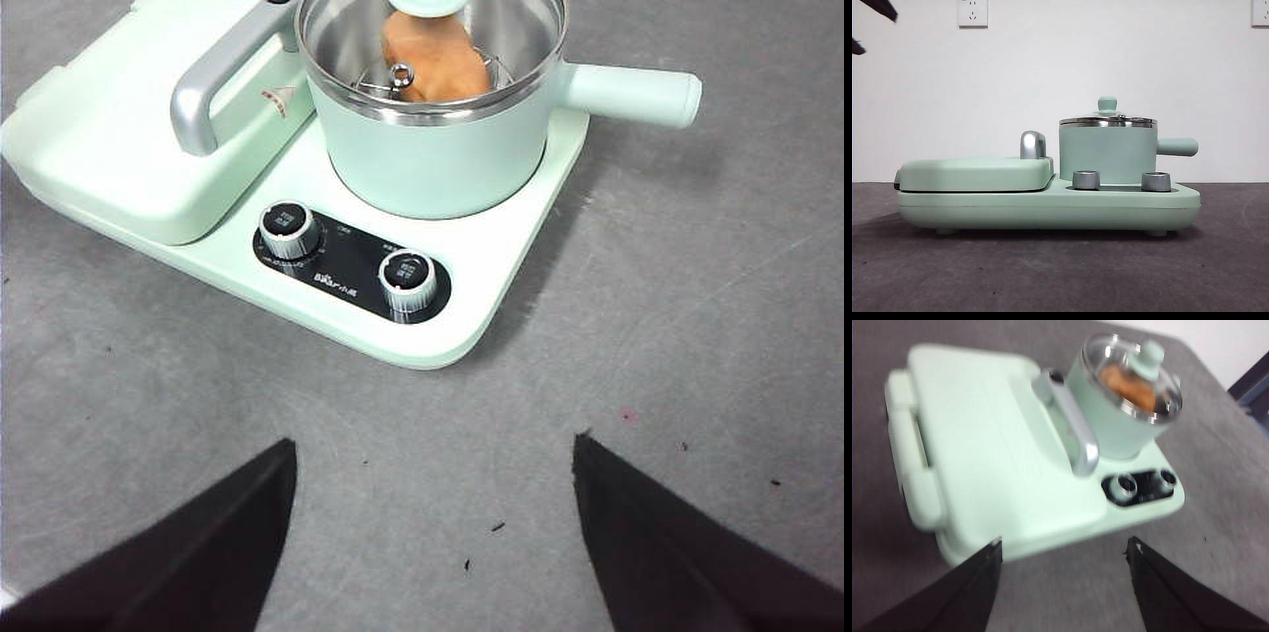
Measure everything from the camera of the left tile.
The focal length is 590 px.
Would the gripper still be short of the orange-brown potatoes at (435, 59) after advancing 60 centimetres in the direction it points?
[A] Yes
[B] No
[B]
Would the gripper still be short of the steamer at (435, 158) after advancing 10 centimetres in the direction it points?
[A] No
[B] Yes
[B]
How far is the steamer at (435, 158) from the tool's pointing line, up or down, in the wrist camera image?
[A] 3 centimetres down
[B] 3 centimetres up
[B]
